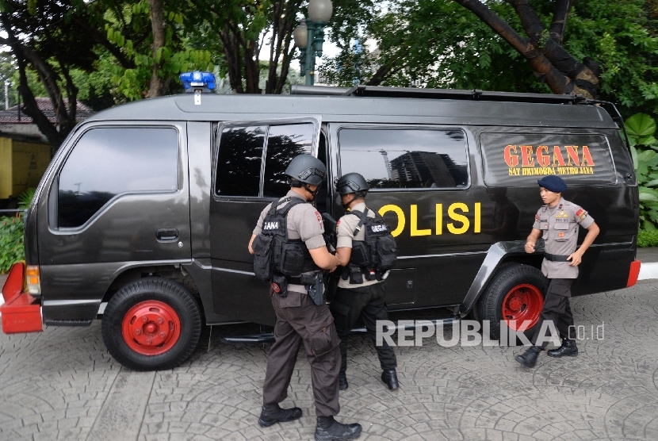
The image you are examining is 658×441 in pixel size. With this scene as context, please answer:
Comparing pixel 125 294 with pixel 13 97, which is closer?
pixel 125 294

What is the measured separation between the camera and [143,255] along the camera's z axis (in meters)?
4.27

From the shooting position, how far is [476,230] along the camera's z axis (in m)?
4.89

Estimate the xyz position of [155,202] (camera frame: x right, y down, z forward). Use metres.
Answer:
(-1.34, -0.14, 4.27)

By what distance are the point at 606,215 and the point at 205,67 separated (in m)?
5.04

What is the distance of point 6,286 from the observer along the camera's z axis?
14.3 feet

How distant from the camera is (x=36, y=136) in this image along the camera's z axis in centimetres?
1636

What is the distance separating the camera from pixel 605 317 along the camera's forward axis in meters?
6.02

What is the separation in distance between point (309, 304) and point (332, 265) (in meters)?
0.28

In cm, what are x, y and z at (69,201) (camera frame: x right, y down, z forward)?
(-198, -14, 420)

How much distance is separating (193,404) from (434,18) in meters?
8.65

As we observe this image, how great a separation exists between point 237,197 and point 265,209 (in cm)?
57

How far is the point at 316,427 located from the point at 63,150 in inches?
110

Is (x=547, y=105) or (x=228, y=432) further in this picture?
(x=547, y=105)

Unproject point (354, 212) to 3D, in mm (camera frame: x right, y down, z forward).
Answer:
(181, -53, 3869)

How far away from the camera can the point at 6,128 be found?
64.5 feet

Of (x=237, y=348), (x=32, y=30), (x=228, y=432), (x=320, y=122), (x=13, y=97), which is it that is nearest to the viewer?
(x=228, y=432)

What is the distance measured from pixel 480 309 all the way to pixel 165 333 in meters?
2.83

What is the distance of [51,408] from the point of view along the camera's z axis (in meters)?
3.88

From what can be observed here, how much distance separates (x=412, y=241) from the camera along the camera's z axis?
15.3ft

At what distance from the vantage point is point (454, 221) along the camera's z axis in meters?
4.81

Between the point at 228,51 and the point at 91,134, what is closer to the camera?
the point at 91,134

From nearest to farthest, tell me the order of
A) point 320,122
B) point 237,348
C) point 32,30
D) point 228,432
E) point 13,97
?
1. point 228,432
2. point 320,122
3. point 237,348
4. point 32,30
5. point 13,97
